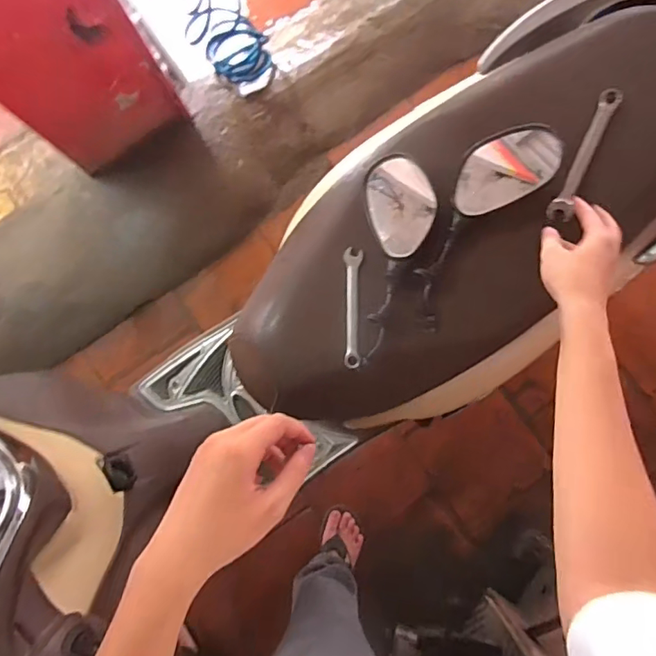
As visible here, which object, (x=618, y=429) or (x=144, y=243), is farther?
(x=144, y=243)

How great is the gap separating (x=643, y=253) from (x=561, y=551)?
430 mm

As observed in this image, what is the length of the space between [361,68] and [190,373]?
1.007 metres

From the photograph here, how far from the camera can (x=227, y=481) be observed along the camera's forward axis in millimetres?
383

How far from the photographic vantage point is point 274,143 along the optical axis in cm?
148.0

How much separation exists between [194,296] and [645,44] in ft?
4.063

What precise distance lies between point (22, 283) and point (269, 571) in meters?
1.001

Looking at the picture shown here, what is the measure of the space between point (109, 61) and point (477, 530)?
4.720 ft

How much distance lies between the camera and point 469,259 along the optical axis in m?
0.650

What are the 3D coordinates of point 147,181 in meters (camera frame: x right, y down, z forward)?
(-0.509, -0.420, 1.472)

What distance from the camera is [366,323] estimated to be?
67.4cm

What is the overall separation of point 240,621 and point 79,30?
55.18 inches

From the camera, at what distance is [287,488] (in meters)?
0.410

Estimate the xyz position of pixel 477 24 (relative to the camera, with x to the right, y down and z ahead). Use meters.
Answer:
(0.438, -0.883, 1.433)

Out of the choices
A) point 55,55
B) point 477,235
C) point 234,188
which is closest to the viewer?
point 477,235

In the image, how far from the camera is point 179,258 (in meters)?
1.517

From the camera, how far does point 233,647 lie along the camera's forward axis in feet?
4.281

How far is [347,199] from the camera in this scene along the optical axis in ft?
2.243

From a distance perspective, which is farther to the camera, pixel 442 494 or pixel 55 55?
pixel 442 494

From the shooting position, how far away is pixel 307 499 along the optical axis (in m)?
1.396

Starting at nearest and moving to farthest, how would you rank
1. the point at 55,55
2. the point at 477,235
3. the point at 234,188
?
the point at 477,235
the point at 55,55
the point at 234,188

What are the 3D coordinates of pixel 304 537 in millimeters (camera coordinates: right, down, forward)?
(-57, 547, 1384)

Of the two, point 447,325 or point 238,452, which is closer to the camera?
point 238,452
